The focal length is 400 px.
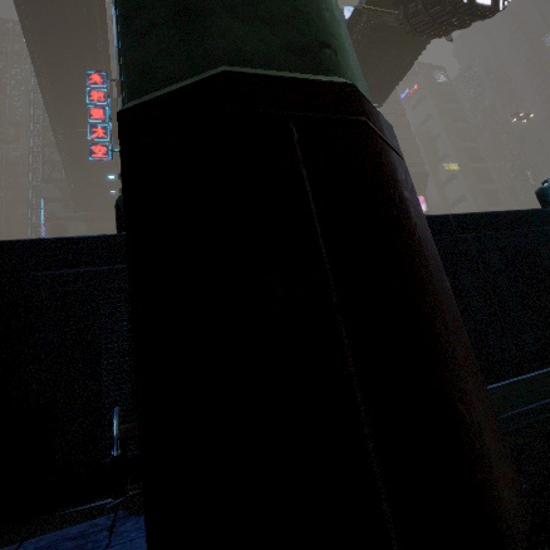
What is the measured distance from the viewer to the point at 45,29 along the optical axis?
29.7 meters

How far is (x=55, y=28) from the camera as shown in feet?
97.5

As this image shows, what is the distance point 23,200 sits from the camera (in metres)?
82.6

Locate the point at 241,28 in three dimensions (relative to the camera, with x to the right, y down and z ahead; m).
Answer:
(-0.08, -0.66, 1.01)

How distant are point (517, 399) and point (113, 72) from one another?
7894cm

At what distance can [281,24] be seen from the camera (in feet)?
3.46

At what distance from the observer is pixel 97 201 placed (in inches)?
2172

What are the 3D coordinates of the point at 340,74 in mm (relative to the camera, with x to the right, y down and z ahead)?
(190, -568, 1068)

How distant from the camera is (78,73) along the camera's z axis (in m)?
34.1

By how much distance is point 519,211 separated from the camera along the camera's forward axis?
208 inches

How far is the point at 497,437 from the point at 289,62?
1.06m

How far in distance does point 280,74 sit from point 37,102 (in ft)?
271

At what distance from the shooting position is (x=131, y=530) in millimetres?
1902

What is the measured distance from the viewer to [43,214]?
5444 centimetres

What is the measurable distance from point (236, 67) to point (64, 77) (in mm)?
41302

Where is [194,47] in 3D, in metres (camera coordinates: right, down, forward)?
(-0.20, -0.59, 0.99)
